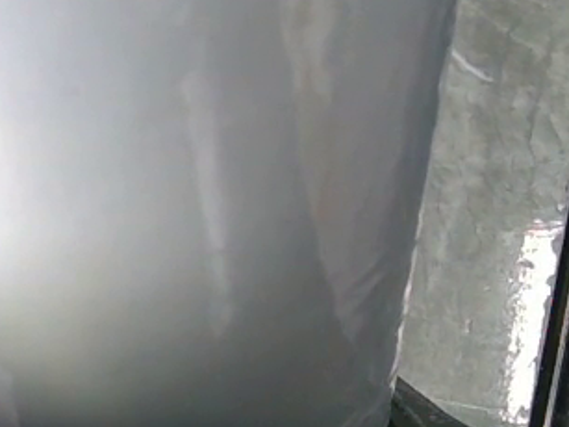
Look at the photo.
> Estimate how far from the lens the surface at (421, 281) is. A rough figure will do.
26 cm
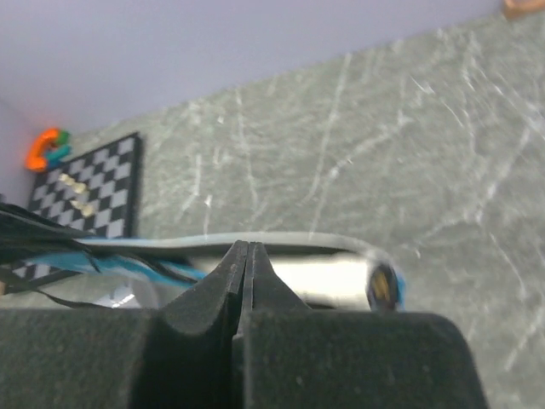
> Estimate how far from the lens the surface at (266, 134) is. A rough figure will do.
70 cm
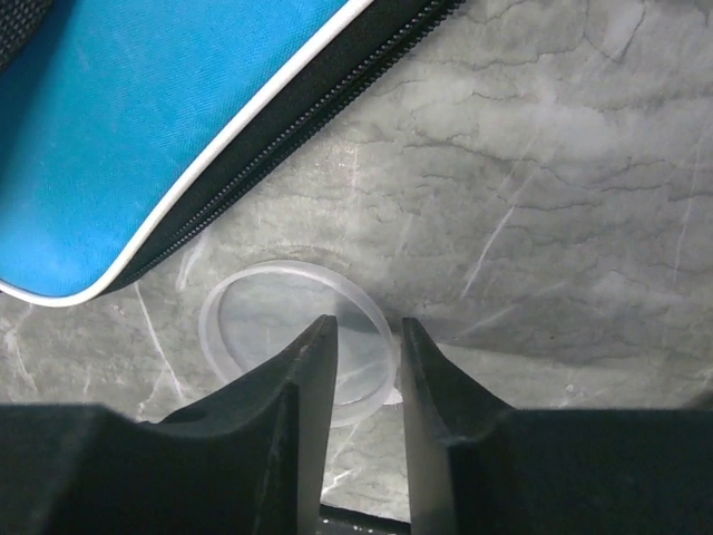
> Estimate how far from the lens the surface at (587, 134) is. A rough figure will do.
11 cm
